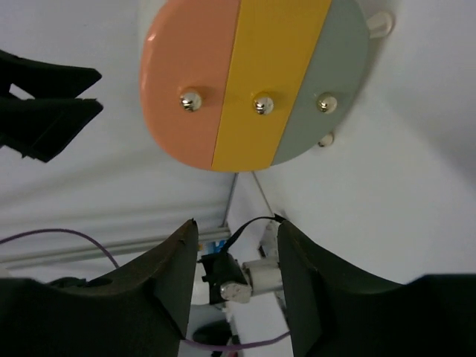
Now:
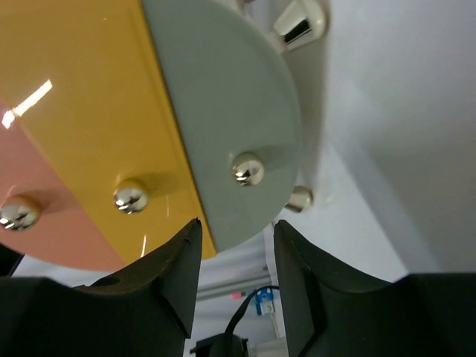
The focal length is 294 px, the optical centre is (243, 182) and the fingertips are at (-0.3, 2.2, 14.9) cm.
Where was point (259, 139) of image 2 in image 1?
[339, 85]
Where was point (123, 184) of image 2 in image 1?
[261, 94]
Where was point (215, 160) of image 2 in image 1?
[312, 93]
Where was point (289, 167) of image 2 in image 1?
[341, 109]
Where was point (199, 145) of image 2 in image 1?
[311, 80]
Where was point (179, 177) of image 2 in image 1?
[288, 100]
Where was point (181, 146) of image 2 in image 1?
[303, 78]
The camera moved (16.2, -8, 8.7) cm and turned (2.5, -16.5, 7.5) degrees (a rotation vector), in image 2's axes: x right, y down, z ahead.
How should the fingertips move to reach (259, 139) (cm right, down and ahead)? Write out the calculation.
In image 1: (339, 85)
Lens distortion: small
Corrected for the turn = (339, 85) rotated by (-2.5, 16.5, -7.5) degrees = (427, 67)
Disparity in x = 427 − 259 = 168 px
Pixels from centre = 427 − 243 = 184 px
Depth = (focal length × move right − pixels from centre × move ahead) / disparity = (294 × 16.2 − 184 × 8.7) / 168 = (4762.8 − 1600.8) / 168 = 3162 / 168 = 18.8 cm
Right of the camera = (x − centre x) × depth / focal length = (259 − 243) × 18.8 / 294 = 1.0 cm
Down from the camera = (y − centre y) × depth / focal length = (139 − 182) × 18.8 / 294 = -2.7 cm
From the fingertips = (right, down, depth) − fingertips = (1.0, -2.7, 18.8) − (-0.3, 2.2, 14.9) = (1.3, -4.9, 3.9) cm
Between the fingers? no
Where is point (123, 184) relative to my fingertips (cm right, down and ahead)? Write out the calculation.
In image 1: (261, 94)
Lens distortion: small
Corrected for the turn = (261, 94) rotated by (-2.5, 16.5, -7.5) degrees = (337, 96)
Disparity in x = 337 − 123 = 214 px
Pixels from centre = 337 − 243 = 94 px
Depth = (focal length × move right − pixels from centre × move ahead) / disparity = (294 × 16.2 − 94 × 8.7) / 214 = (4762.8 − 817.8) / 214 = 3945 / 214 = 18.4 cm
Right of the camera = (x − centre x) × depth / focal length = (123 − 243) × 18.4 / 294 = -7.5 cm
Down from the camera = (y − centre y) × depth / focal length = (184 − 182) × 18.4 / 294 = 0.1 cm
From the fingertips = (right, down, depth) − fingertips = (-7.5, 0.1, 18.4) − (-0.3, 2.2, 14.9) = (-7.2, -2.1, 3.5) cm
Between the fingers? no
